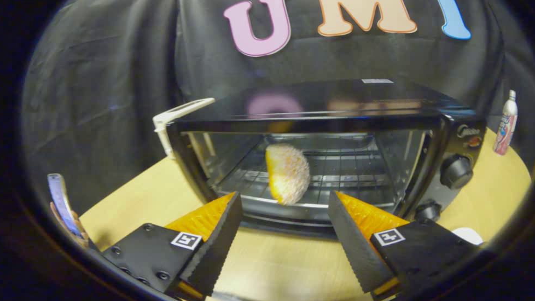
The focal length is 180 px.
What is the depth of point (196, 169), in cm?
20.6
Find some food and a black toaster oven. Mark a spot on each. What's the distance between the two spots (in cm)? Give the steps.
Food: at (286, 163), depth ≈ 20.2 cm
Black toaster oven: at (386, 151), depth ≈ 25.0 cm
Difference in the image plane ≈ 15.6 cm
Depth difference = 25.0 − 20.2 = 4.8 cm
Total distance = √(difference in the image plane² + depth difference²) = √(15.6² + 4.8²) = 16.3 cm
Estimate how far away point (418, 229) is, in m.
0.057
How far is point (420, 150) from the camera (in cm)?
12.9
